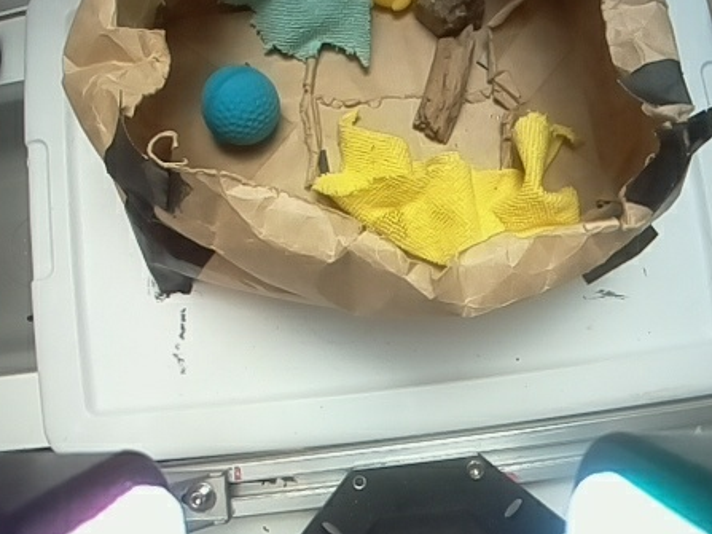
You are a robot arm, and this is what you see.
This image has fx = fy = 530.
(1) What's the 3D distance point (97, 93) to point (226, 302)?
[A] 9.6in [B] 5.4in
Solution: B
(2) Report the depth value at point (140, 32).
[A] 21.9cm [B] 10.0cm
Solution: A
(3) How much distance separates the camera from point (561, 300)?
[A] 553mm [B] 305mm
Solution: B
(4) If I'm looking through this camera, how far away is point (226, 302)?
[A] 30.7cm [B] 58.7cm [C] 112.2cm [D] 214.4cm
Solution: A
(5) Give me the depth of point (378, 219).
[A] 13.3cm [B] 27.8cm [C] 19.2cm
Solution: B
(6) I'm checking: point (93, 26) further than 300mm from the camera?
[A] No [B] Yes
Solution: A
